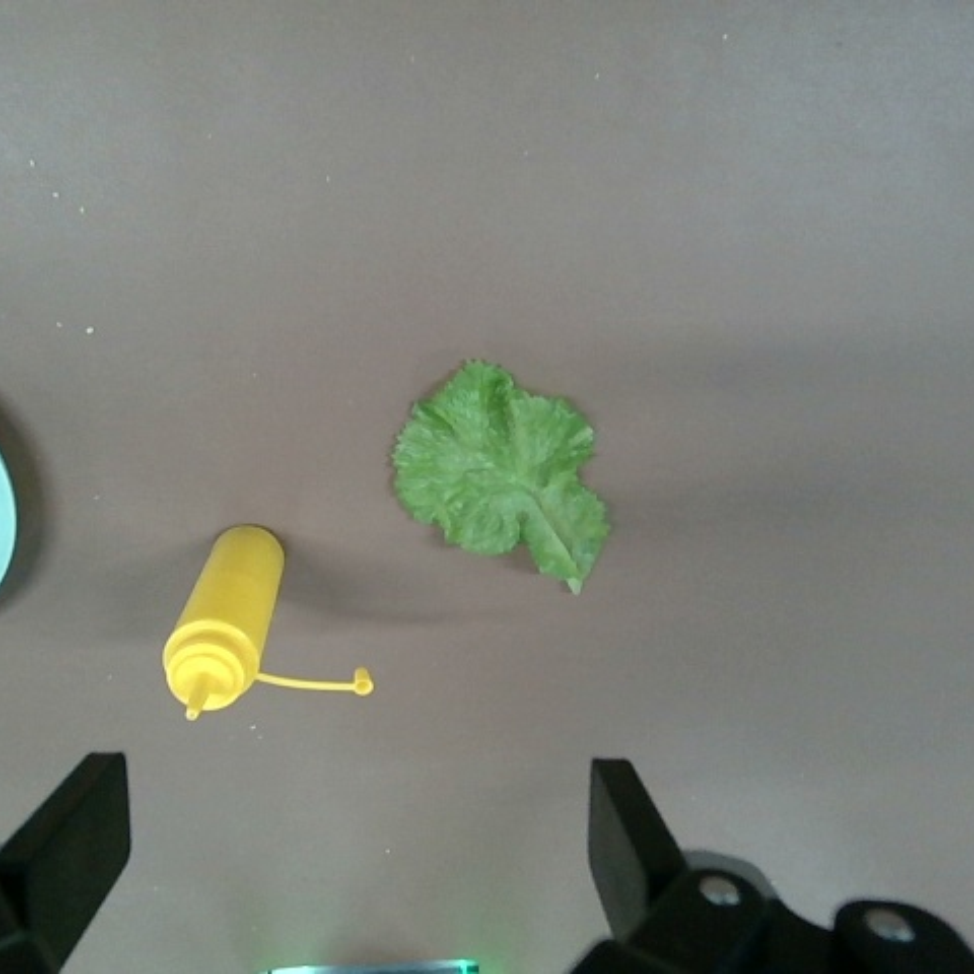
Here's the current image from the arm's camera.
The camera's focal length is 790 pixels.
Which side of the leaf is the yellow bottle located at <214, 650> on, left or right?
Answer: left
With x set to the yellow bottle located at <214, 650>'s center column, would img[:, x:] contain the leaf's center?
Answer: yes
